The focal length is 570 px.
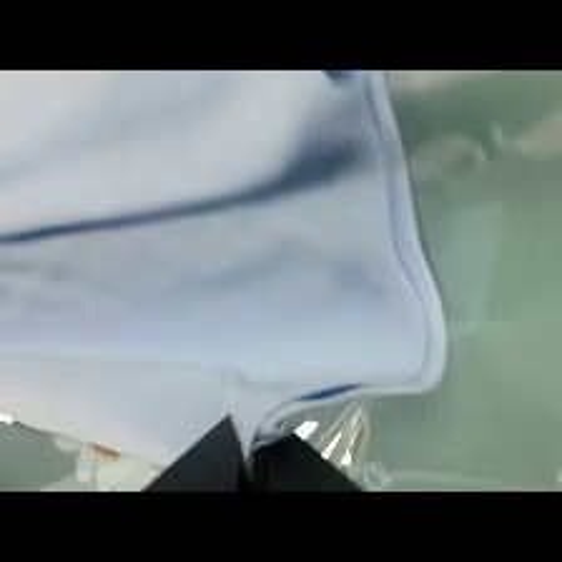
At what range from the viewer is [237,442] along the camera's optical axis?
162 millimetres

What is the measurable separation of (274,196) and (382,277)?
0.173 feet

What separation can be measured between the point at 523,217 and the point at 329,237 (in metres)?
0.069

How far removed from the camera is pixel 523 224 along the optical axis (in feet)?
0.596

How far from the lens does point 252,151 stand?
223 millimetres

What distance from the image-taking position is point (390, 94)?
0.617 ft

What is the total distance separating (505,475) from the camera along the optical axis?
220mm

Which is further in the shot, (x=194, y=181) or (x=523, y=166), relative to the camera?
(x=194, y=181)

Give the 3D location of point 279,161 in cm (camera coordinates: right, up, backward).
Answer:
(1.4, 5.7, -22.0)

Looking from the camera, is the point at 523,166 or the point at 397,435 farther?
the point at 397,435

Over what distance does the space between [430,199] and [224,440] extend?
4.19 inches

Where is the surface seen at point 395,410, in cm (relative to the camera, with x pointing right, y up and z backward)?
(6.3, -4.1, -23.8)

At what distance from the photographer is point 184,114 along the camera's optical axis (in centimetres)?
23.1

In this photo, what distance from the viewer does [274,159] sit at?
0.721 feet

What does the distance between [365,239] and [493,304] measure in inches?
2.00

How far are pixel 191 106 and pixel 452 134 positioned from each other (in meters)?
0.101

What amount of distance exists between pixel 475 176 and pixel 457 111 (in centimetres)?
2.1

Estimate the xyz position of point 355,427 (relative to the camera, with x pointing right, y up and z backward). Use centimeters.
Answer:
(4.9, -5.1, -25.2)

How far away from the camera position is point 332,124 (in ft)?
0.668

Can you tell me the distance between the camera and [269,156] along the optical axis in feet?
0.723
